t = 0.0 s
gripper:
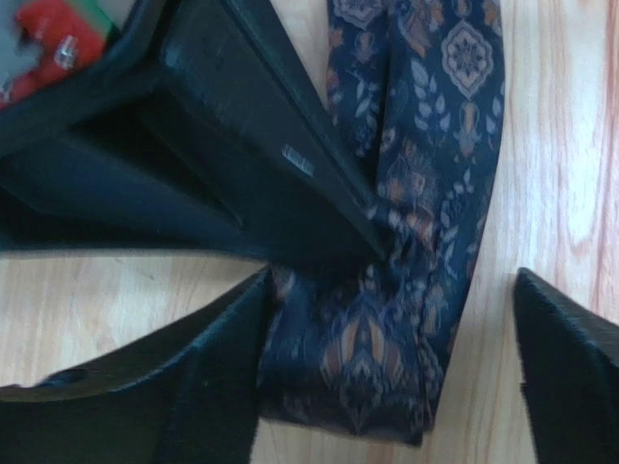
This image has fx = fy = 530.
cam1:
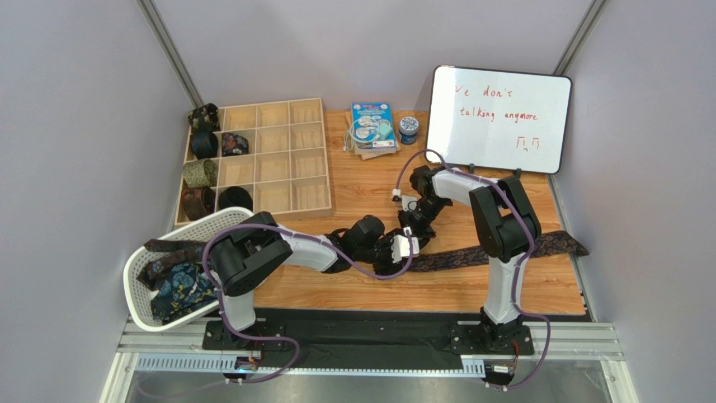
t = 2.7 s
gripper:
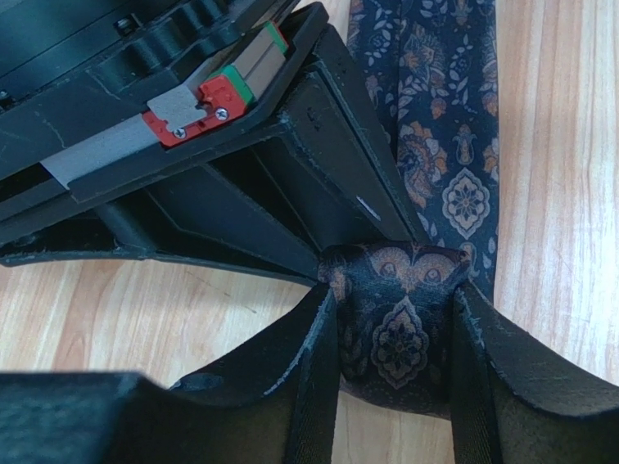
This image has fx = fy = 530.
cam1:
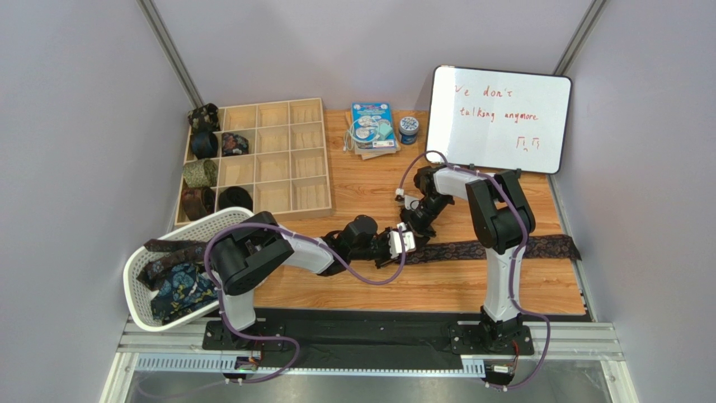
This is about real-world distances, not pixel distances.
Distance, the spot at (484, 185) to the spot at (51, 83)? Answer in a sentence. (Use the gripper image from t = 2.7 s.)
They're about 11.7 centimetres apart.
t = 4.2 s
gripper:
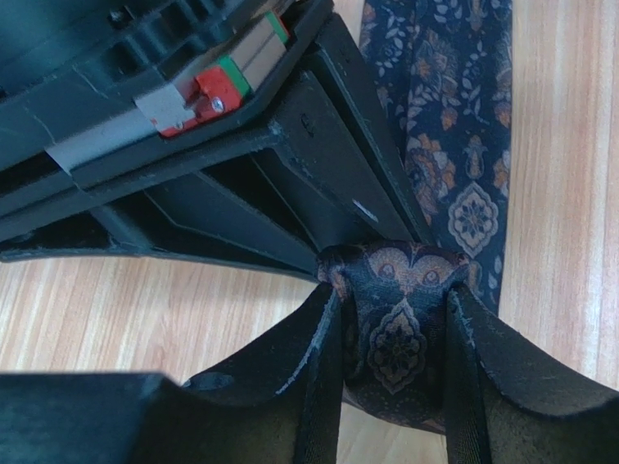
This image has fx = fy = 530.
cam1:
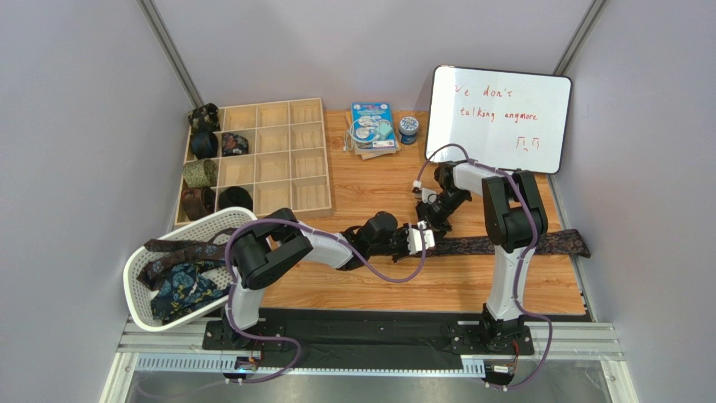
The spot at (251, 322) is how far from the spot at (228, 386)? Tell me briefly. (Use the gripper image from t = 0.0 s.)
Straight line: 1.9 centimetres.
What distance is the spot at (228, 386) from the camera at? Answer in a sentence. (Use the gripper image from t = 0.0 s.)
It's roughly 10.8 centimetres from the lens.
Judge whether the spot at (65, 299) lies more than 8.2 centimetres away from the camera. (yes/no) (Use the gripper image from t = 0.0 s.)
Yes.
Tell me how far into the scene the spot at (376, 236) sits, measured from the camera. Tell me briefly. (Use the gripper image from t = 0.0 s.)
Roughly 13.2 centimetres.
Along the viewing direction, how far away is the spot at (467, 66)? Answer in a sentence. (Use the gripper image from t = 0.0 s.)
It's 14.5 centimetres away.
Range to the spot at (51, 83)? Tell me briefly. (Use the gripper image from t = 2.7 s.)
Around 10.8 centimetres.
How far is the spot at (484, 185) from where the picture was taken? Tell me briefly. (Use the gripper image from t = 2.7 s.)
Depth: 16.1 centimetres.
